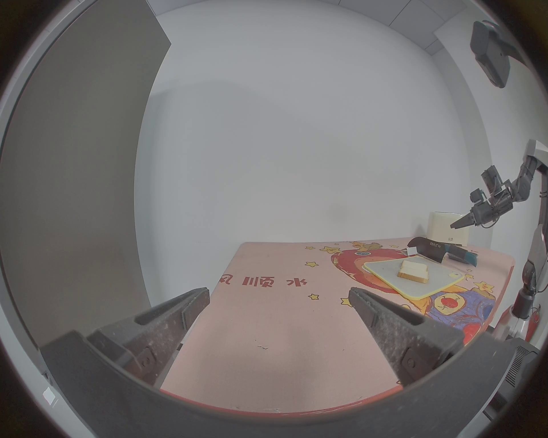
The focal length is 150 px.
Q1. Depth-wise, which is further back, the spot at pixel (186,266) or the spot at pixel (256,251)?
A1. the spot at pixel (186,266)

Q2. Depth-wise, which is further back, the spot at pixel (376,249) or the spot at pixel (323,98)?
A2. the spot at pixel (323,98)

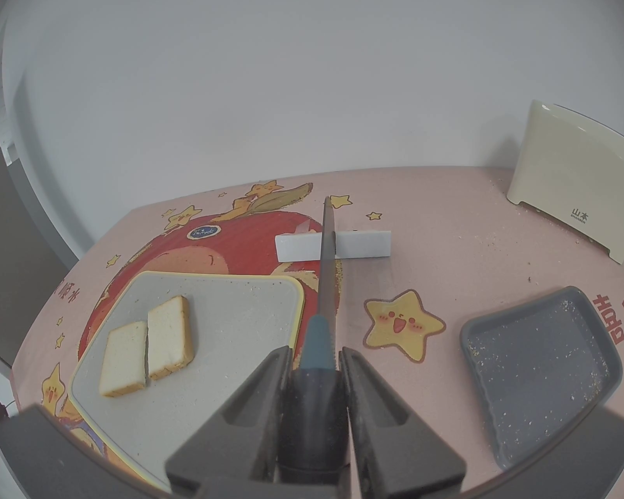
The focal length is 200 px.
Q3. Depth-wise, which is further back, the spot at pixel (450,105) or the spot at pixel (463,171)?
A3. the spot at pixel (463,171)

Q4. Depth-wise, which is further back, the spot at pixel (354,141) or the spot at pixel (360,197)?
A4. the spot at pixel (354,141)

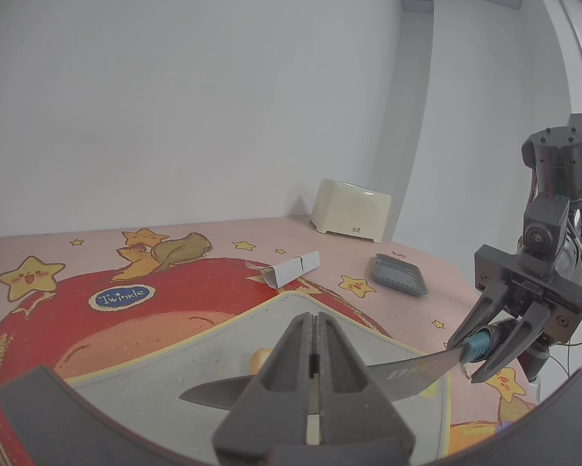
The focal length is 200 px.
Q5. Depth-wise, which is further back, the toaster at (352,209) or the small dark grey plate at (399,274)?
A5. the toaster

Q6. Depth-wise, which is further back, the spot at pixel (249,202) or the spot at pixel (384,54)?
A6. the spot at pixel (384,54)

